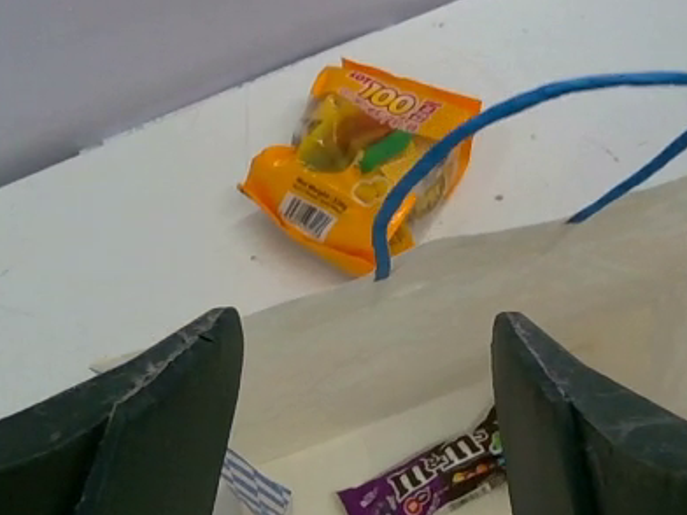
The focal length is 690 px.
From this vantage point, how far off is the spot at pixel (531, 275)? Give it in centimeters. Digits only.
Answer:
28.1
Checking: how far is the spot at pixel (531, 275) from the spot at pixel (188, 388)? Give it in centimeters. Digits only.
Answer:
19.6
Work out which of the spot at pixel (188, 388) and the spot at pixel (491, 88) is closer to the camera.
Answer:
spot at pixel (188, 388)
Distance, the spot at pixel (293, 16) to the spot at pixel (202, 56)? Give it in centimeters. Digits only.
Answer:
8.9
The spot at pixel (293, 16) is how far from the camera? Give it in centimeters. Digits only.
Answer:
61.6
